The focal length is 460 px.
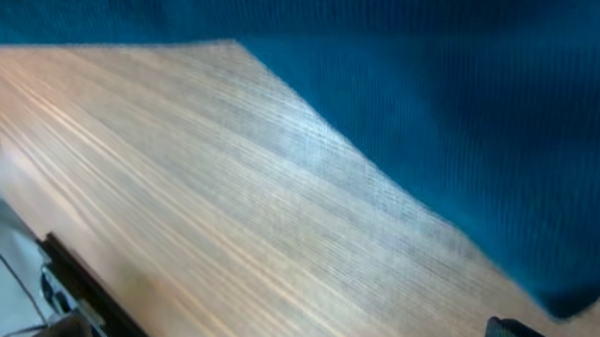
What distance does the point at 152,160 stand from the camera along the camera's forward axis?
24.3 centimetres

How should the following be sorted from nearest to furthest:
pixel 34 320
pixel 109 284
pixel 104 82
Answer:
1. pixel 104 82
2. pixel 109 284
3. pixel 34 320

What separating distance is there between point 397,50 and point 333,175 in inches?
2.04

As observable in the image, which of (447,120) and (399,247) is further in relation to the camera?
(399,247)

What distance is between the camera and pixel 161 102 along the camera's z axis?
0.21 m

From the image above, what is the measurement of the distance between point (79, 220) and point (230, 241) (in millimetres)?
251

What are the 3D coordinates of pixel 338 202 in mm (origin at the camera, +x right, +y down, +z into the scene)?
(13, 11, 154)

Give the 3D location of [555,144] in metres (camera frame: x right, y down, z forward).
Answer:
(0.054, -0.005, 0.097)

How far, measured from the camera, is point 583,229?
3.86 inches

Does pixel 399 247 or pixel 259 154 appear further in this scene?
pixel 259 154

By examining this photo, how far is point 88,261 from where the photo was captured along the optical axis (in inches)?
18.01

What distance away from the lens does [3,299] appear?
3.292ft

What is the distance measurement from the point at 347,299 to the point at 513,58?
11.1 centimetres

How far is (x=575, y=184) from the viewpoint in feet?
0.32

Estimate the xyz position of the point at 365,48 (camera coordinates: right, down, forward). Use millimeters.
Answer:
(17, -31, 118)

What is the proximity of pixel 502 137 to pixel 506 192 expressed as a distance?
0.52 inches

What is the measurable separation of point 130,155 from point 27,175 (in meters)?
0.29

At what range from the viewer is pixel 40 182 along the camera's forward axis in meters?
0.45

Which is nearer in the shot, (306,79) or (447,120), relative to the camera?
(447,120)

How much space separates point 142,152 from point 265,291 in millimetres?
101

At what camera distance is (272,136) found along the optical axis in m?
0.16

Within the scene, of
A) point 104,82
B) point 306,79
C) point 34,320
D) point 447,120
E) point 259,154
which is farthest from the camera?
point 34,320

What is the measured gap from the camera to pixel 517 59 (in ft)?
0.31
